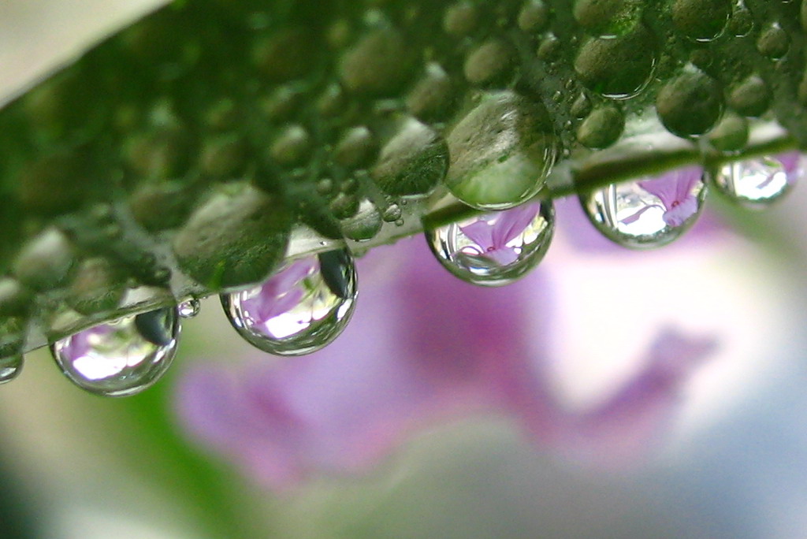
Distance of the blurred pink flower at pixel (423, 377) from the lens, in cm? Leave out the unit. 6.1
